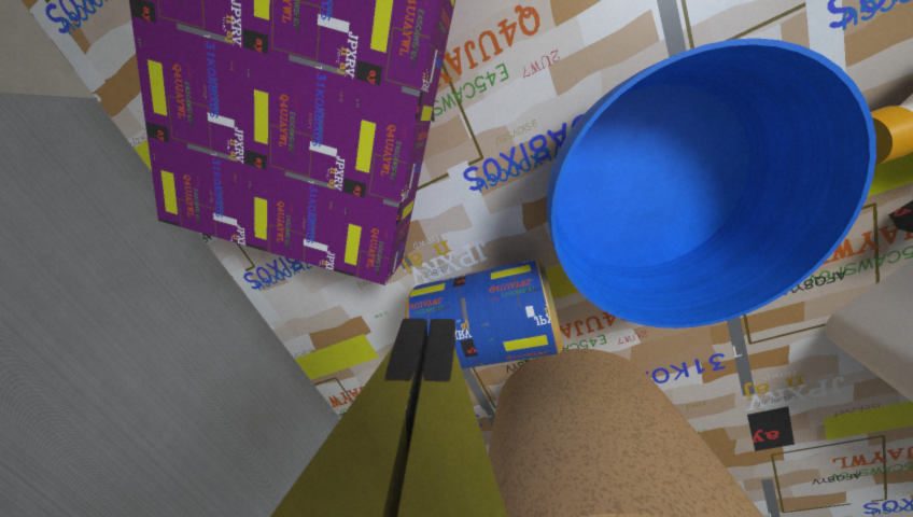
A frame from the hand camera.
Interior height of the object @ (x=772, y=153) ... 69 millimeters
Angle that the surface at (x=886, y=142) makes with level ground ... 89°
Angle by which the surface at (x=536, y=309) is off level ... 29°
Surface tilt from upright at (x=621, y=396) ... 7°
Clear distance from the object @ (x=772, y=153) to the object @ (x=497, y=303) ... 14 millimeters
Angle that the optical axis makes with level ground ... 66°
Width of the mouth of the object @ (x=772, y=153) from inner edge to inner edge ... 153 millimeters
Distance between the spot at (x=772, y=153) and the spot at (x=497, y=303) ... 204 millimeters
